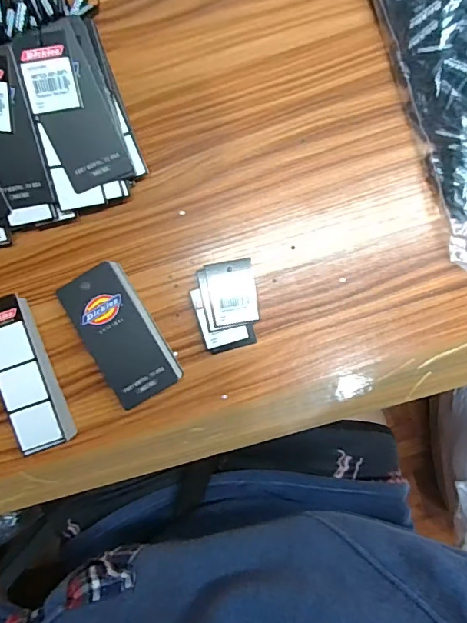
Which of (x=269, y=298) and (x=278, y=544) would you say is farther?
(x=269, y=298)

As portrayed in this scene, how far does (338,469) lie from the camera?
0.445 meters

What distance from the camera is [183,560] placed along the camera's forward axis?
0.268 meters

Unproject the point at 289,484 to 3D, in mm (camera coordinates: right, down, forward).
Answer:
(58, 178, 444)

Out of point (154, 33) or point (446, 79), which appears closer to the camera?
point (446, 79)

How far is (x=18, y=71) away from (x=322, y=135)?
0.228 m

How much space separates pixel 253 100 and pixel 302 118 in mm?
42

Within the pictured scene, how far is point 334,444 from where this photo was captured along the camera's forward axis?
1.491ft

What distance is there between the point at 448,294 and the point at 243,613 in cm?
26.7

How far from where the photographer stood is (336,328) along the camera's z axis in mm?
351

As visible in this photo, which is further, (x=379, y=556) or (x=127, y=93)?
(x=127, y=93)

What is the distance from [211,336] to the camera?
13.70 inches

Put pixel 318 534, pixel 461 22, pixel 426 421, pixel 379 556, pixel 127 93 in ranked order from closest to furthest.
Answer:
pixel 379 556
pixel 318 534
pixel 461 22
pixel 127 93
pixel 426 421

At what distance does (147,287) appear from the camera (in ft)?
1.172

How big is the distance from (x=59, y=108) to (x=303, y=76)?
0.620 ft

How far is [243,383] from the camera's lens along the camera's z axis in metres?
0.356

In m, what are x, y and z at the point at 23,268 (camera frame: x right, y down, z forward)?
(-0.177, -0.037, 0.365)

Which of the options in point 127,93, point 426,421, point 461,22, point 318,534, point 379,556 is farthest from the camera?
point 426,421

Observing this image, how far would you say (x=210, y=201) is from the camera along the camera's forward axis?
1.160 ft

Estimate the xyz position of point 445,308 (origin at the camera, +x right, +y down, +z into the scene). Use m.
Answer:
(0.169, -0.002, 0.345)

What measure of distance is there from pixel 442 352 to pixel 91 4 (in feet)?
1.300

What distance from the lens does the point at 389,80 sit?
1.116 feet

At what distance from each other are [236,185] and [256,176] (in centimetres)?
1.8
